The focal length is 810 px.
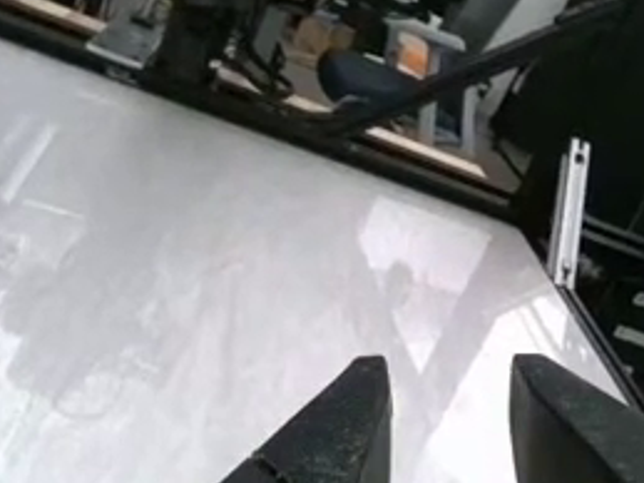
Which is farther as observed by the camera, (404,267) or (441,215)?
(441,215)

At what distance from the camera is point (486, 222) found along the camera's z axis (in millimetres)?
836

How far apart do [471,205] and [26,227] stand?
513 mm

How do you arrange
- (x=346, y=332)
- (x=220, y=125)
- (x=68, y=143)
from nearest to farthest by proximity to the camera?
(x=346, y=332) < (x=68, y=143) < (x=220, y=125)

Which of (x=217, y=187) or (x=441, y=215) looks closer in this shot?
(x=217, y=187)

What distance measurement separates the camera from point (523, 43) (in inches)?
31.34

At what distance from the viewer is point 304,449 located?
7.7cm

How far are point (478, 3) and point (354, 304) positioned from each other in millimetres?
2661

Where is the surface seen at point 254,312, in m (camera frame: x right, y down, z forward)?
(-0.039, 0.042, 0.482)

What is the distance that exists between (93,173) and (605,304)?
65.0cm

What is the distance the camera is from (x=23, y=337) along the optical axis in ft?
1.239

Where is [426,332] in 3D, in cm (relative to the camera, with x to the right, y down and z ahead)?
(7.2, 6.2, 55.0)

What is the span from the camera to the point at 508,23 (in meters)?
3.137

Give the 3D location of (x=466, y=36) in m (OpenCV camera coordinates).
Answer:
(0.550, -0.776, 3.031)

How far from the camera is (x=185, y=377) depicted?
1.314 feet

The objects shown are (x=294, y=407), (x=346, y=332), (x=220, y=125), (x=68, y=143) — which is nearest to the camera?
(x=294, y=407)

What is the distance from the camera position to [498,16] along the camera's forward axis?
9.658 ft

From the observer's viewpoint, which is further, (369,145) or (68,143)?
(369,145)

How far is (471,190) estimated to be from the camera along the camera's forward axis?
86.7 cm

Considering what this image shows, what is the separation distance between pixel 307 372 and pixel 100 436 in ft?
0.449

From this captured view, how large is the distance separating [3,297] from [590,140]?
673 millimetres

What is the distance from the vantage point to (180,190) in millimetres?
596

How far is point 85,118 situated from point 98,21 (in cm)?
22.8
